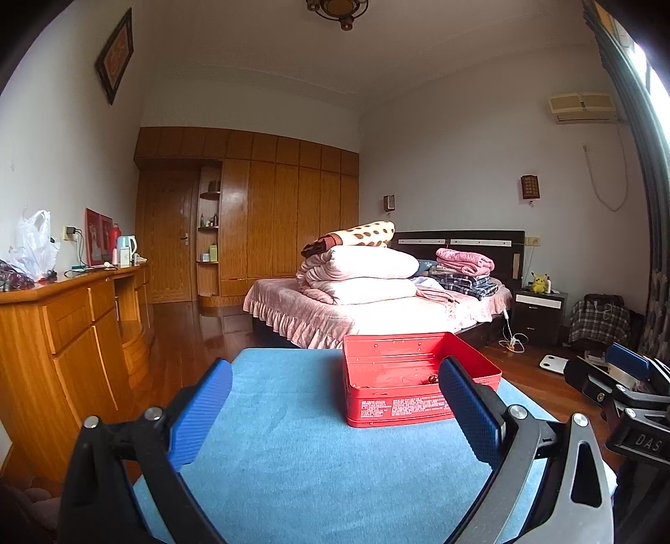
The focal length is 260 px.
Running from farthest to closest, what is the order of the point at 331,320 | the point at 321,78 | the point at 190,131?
the point at 321,78, the point at 190,131, the point at 331,320

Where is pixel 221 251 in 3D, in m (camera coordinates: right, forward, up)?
(-1.527, 3.230, 0.456)

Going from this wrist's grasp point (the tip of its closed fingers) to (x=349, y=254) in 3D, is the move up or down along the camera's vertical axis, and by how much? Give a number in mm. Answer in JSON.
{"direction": "up", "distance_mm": 199}

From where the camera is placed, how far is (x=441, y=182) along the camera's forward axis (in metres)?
2.87

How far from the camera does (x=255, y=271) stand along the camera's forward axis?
3.52 metres

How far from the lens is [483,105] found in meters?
2.14

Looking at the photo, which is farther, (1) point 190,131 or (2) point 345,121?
(2) point 345,121

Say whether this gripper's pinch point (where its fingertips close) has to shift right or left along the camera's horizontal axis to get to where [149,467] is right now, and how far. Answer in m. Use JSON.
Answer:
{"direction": "left", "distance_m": 0.049}

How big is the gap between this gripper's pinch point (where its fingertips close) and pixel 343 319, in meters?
1.07

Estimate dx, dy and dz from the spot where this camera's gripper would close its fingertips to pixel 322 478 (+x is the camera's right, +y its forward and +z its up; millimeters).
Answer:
(-13, 100, -181)

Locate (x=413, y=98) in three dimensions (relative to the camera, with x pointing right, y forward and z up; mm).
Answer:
(1187, 3010, 2818)

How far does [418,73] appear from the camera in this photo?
2576 millimetres

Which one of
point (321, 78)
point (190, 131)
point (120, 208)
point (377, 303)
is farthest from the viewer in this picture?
point (321, 78)

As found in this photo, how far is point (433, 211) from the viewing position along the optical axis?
3.03 metres

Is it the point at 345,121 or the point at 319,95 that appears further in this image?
the point at 345,121

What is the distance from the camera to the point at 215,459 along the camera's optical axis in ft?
0.78

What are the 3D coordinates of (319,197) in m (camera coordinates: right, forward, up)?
(-0.240, 3.914, 1.387)

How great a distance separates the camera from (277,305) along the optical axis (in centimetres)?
186.5

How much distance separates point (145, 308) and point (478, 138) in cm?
388.9

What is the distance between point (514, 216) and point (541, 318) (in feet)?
3.63

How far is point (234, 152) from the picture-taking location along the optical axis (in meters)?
3.11

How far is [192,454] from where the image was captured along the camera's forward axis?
0.06 metres

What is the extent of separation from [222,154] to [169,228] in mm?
1358

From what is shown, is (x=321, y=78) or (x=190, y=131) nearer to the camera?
(x=190, y=131)

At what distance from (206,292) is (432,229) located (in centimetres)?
319.7

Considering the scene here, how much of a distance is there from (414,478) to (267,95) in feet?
14.81

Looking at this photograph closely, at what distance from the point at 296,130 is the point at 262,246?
6.402ft
